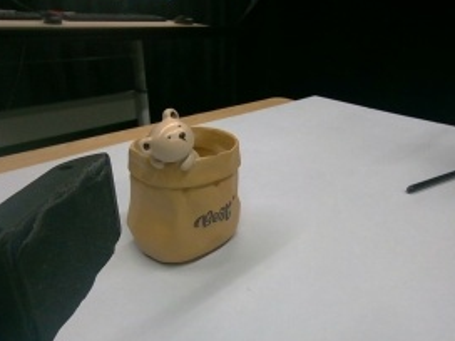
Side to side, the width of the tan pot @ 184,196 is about 7.5 cm.
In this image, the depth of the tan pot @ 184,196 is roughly 23.7 cm.
